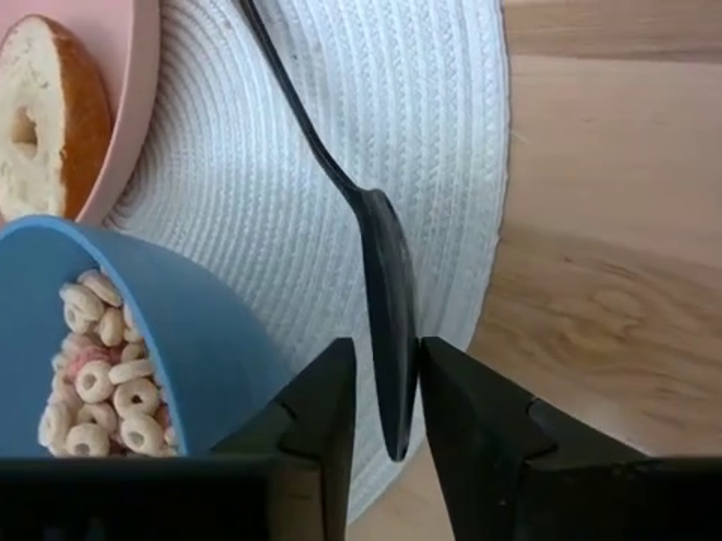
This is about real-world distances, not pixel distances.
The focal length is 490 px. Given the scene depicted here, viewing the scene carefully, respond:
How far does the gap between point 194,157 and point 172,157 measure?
0.047 feet

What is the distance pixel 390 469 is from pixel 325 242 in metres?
0.083

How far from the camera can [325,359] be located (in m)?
0.091

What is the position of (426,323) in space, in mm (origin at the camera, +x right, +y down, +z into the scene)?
(21, 18, 161)

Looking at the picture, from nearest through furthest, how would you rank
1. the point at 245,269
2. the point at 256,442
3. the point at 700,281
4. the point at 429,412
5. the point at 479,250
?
the point at 256,442
the point at 429,412
the point at 700,281
the point at 479,250
the point at 245,269

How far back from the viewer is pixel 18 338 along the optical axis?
0.576ft

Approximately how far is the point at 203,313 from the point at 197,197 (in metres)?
0.103

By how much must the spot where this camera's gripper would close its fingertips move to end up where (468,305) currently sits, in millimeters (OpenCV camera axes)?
(28, -9, 45)

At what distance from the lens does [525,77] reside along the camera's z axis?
0.470 feet

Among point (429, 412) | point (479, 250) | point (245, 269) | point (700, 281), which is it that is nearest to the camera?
point (429, 412)

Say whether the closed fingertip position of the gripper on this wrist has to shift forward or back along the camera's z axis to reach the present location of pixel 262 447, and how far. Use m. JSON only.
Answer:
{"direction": "back", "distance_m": 0.050}

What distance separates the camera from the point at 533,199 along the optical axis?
0.471 feet

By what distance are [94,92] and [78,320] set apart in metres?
0.123

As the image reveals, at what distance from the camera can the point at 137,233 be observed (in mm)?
236

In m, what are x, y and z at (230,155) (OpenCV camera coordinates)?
(-0.056, -0.049, 0.207)

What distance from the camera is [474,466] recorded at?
73 mm

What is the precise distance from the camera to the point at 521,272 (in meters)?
0.146

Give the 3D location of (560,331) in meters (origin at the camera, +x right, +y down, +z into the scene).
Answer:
(0.057, 0.017, 0.141)

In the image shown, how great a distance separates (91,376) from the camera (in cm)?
16.0

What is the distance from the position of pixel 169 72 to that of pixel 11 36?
0.337 ft

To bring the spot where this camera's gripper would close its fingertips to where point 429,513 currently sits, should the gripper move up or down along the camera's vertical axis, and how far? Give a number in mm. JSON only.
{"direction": "down", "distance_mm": 60}

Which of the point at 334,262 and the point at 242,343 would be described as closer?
the point at 242,343

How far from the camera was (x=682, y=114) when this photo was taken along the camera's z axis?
0.125 metres

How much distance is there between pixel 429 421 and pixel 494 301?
65 mm

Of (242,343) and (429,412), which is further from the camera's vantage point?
(242,343)

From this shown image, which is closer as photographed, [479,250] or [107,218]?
[479,250]

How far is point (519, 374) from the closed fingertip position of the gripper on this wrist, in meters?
0.057
